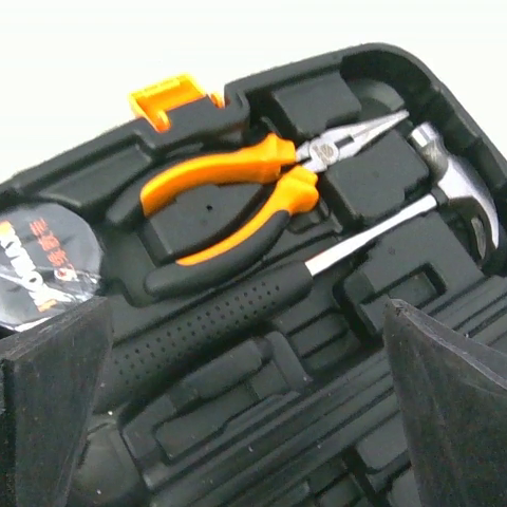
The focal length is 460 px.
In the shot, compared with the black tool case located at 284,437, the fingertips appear higher.
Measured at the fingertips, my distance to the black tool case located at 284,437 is 0.06 metres.
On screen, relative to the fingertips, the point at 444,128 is higher.
